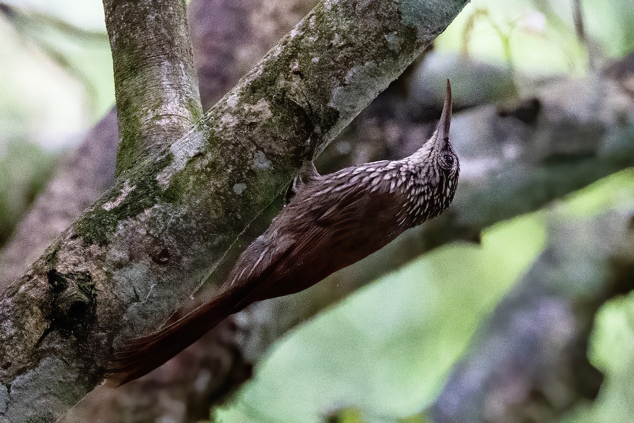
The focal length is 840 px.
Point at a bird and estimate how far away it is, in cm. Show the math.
Position in the image: (314, 238)
Edge pixels: (111, 375), (450, 147)
Span in pixels = √((450 − 111)² + (375 − 147)²) = 409 px
Real span ≈ 21.0 cm
Depth = focal length × real span / span in pixels = 840 × 21.0 / 409 = 43.1 cm
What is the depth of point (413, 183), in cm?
46.1
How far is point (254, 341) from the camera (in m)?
0.525
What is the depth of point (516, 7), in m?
0.540
